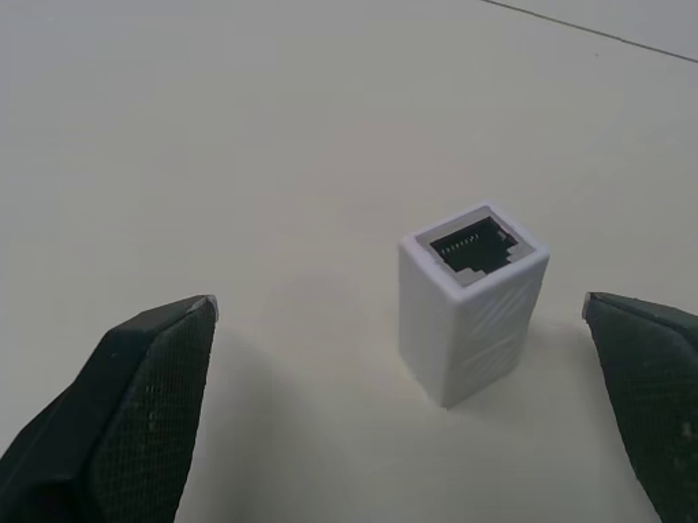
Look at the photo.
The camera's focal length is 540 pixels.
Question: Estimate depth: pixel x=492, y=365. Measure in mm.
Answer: Measured from the camera, pixel x=492, y=365 is 106 mm away.

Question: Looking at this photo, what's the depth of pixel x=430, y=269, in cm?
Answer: From where the picture was taken, pixel x=430, y=269 is about 9.1 cm away.

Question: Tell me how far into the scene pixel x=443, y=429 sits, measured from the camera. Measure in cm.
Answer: Pixel x=443, y=429 sits 10.5 cm from the camera.

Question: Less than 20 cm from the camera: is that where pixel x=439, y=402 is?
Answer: yep

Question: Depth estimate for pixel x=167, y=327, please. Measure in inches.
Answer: The estimated depth of pixel x=167, y=327 from the camera is 3.1 in.

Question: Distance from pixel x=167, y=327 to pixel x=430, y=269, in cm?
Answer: Going straight from pixel x=430, y=269 to pixel x=167, y=327 covers 4.3 cm.

